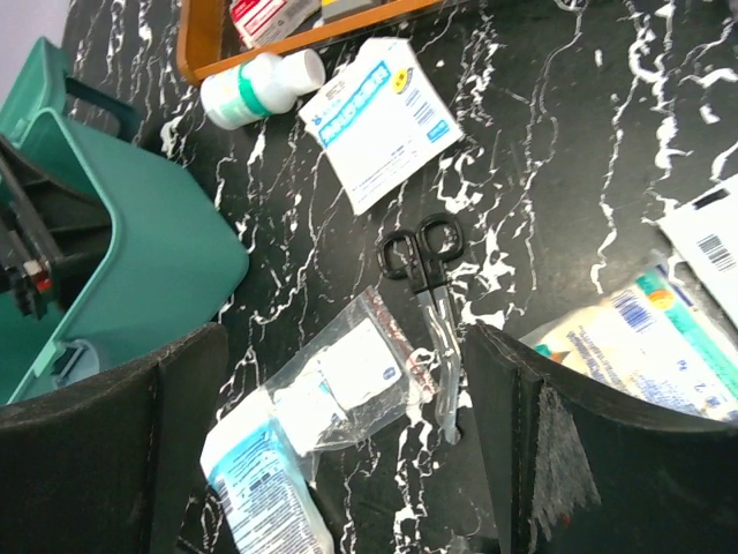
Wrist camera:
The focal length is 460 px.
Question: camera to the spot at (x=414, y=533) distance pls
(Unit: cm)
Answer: Around 29.0cm.

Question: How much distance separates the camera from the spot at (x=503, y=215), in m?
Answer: The camera is 0.285m from the spot at (x=503, y=215).

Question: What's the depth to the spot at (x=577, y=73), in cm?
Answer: 27.3cm from the camera.

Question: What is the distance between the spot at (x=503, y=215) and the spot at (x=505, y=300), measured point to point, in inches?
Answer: Looks like 2.1in.

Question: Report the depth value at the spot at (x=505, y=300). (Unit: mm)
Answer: 279mm from the camera.

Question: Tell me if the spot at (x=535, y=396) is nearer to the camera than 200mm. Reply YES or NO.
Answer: YES

